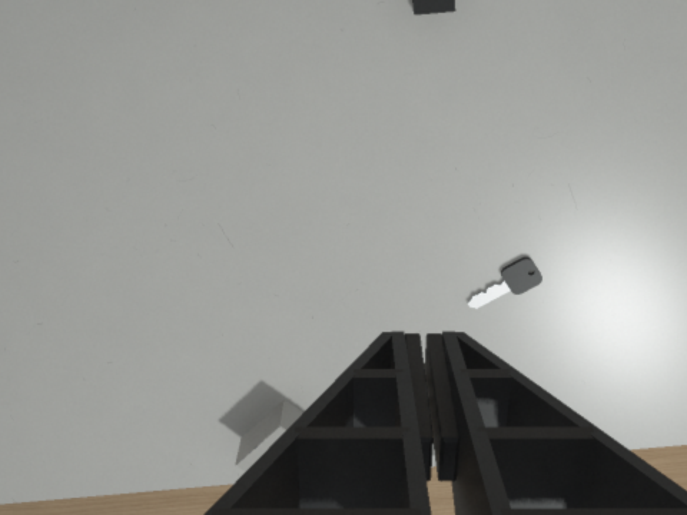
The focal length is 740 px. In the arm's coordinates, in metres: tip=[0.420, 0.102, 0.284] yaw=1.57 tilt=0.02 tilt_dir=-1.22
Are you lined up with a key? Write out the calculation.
Key: at (511, 282)
Where the gripper would land: (387, 7)
Gap right in the image ≈ 0.074 m
Gap up in the image ≈ -0.153 m
Image right, in the arm's axes = (cos(yaw), sin(yaw)) = (cos(1.57), sin(1.57)) = (0.001, 1.000)
Image up, in the arm's axes = (-sin(yaw), cos(yaw)) = (-1.000, 0.001)
Move = gap right × image right + gap up × image up = 0.074 × (0.001, 1.000) + (-0.153) × (-1.000, 0.001) = (0.153, 0.074) m
Target = tip + move = (0.420, 0.102) + (0.153, 0.074) = (0.573, 0.176) m
Distance to move = √(0.153² + 0.074²) = 0.170 m
Lined up (within 0.02 m)? 0.170 ≥ 0.02, so no
